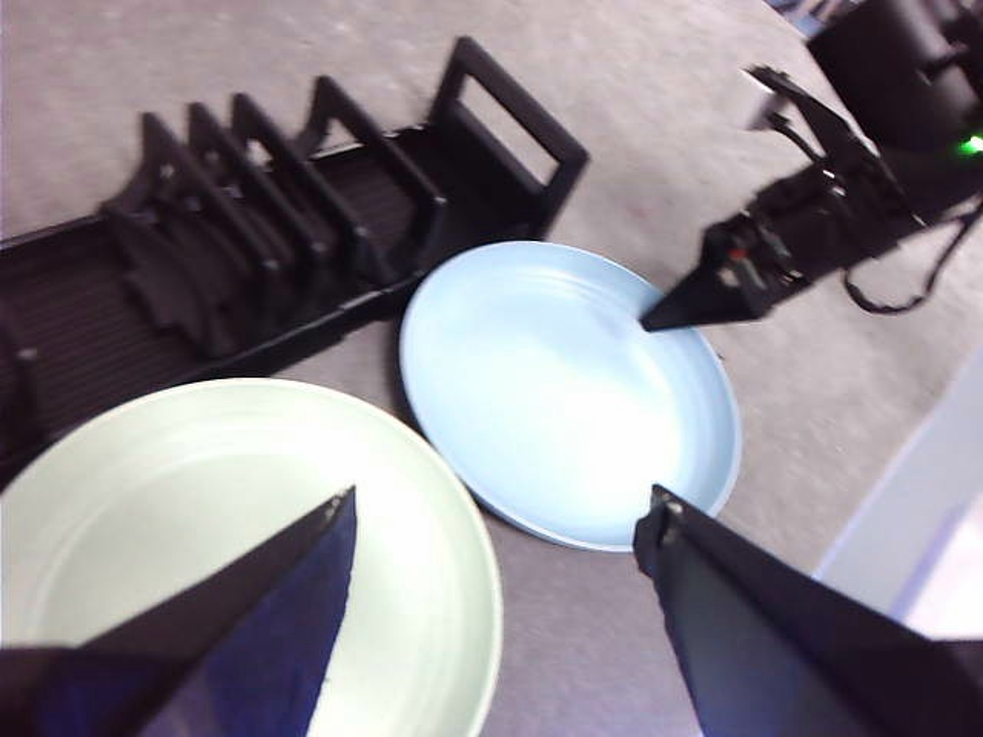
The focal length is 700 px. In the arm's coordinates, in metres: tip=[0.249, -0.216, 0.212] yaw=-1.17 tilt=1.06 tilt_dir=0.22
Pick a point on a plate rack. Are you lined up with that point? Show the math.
Plate rack: at (263, 247)
Where the gripper would land if it went straight down: below the image
Error right in the image ≈ -0.072 m
Error up in the image ≈ 0.174 m
Image right, in the arm's axes = (cos(yaw), sin(yaw)) = (cos(-1.17), sin(-1.17)) = (0.390, -0.921)
Image up, in the arm's axes = (-sin(yaw), cos(yaw)) = (0.921, 0.390)
Move = error right × image right + error up × image up = -0.072 × (0.390, -0.921) + 0.174 × (0.921, 0.390) = (0.132, 0.134) m
Goal = tip + move = (0.249, -0.216) + (0.132, 0.134) = (0.381, -0.082) m
Length of the move = √(0.132² + 0.134²) = 0.188 m
Lined up (within 0.02 m)? 0.188 ≥ 0.02, so no
